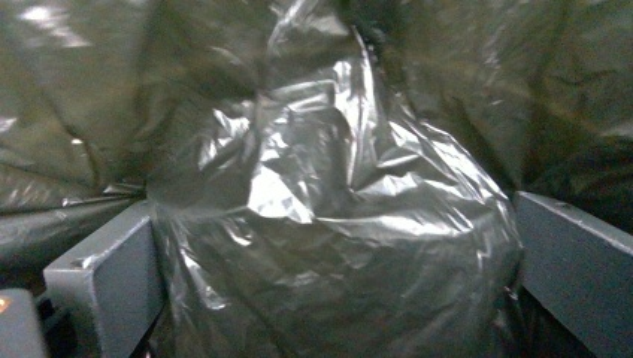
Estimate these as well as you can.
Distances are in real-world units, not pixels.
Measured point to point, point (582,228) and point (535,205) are 13 millimeters apart.
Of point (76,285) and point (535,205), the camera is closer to point (76,285).
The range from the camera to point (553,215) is 77 millimeters.
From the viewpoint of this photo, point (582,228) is 69 millimeters away.
